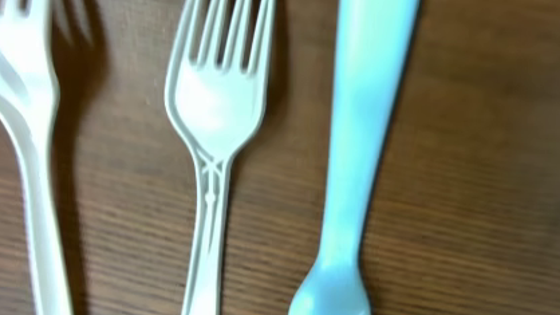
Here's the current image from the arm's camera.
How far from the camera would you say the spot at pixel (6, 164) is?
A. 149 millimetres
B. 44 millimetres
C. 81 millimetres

A.

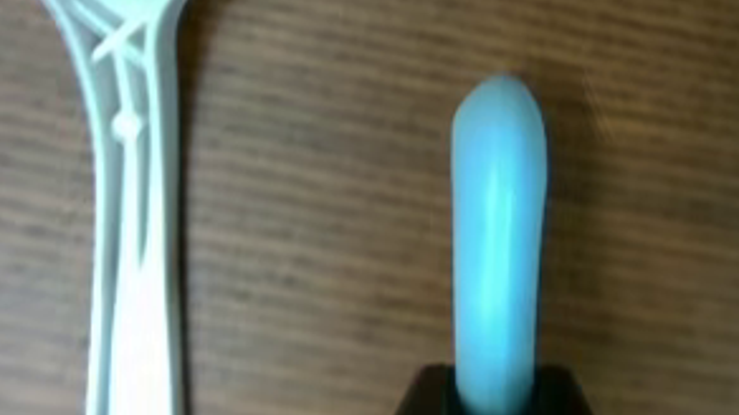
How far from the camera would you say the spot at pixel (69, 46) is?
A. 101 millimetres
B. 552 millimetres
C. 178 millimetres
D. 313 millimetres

A.

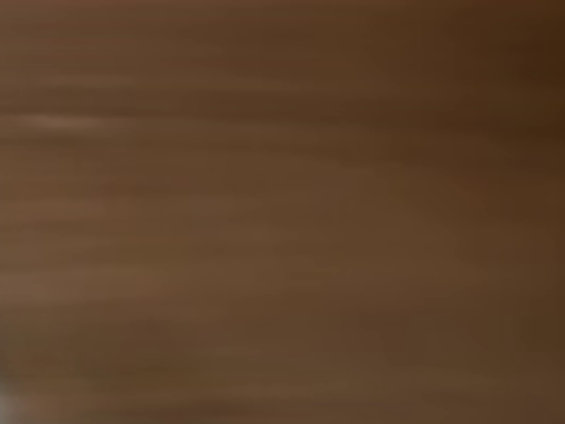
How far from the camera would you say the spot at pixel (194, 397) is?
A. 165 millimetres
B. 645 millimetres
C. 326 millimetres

C.

